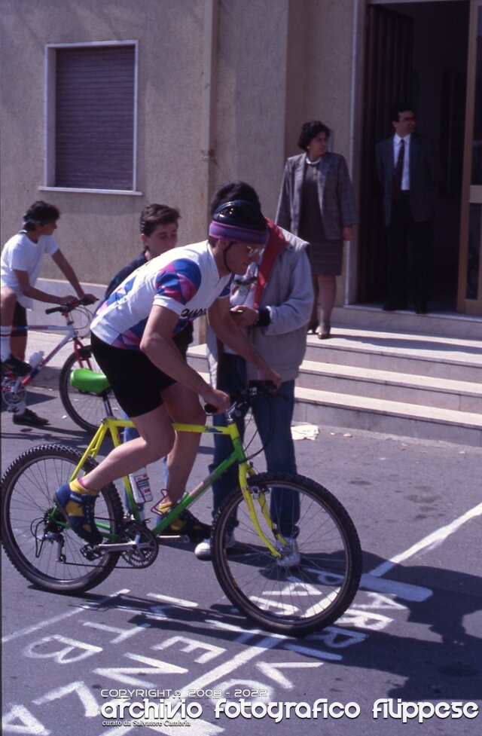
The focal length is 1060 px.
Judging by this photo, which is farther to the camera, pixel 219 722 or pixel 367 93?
pixel 367 93

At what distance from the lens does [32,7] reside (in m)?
12.0

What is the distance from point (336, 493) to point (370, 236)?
4422 millimetres

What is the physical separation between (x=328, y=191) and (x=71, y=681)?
19.5 feet

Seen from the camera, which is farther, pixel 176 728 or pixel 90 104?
pixel 90 104

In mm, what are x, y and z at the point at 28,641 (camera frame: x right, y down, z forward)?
(-901, 1162, 4484)

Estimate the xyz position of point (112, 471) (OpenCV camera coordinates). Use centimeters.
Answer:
(-57, 46, 466)

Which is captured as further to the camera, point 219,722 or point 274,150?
point 274,150

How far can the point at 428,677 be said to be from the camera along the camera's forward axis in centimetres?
415

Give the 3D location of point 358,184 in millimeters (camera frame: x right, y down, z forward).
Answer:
(1121, -1747, 10031)

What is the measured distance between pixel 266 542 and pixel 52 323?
812 cm

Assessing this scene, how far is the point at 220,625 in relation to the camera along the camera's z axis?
4.64 meters

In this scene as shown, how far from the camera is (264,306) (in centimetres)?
517

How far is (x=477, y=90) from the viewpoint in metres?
9.51

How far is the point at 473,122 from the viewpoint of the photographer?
9.58 meters

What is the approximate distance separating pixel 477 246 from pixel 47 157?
518cm

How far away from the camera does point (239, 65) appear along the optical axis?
33.5ft

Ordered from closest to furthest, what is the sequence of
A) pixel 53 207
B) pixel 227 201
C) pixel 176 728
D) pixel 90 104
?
pixel 176 728, pixel 227 201, pixel 53 207, pixel 90 104

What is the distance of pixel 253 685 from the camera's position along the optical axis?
407 centimetres

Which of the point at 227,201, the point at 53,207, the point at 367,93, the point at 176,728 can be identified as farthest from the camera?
the point at 367,93

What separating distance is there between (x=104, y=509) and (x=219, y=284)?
3.81 feet

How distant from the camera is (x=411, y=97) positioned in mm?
11062

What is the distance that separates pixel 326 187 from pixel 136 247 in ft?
9.58
